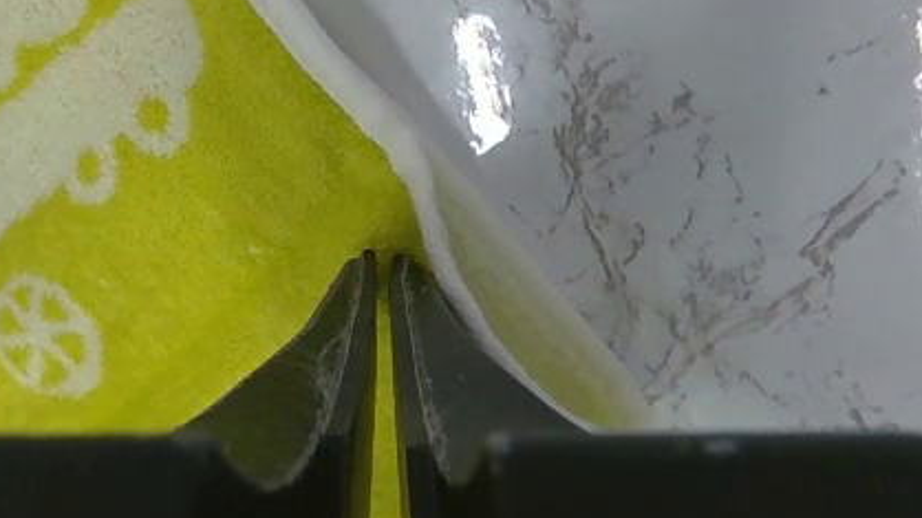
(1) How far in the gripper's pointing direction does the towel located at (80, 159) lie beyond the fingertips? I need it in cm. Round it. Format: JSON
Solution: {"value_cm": 3}
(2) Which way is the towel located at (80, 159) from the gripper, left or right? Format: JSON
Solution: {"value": "left"}
